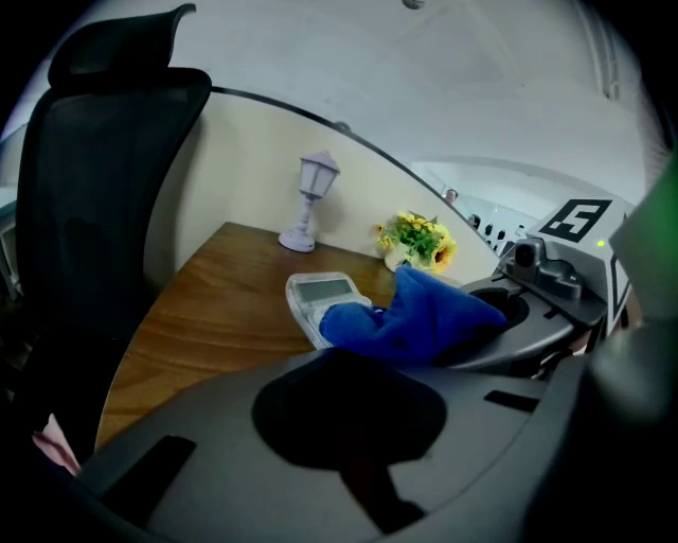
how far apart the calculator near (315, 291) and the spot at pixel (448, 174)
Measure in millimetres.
Estimated: 4582 millimetres.
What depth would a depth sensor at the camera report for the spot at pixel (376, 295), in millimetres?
That's 270 millimetres.
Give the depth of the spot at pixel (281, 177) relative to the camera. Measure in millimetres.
Estimated at 297 millimetres.
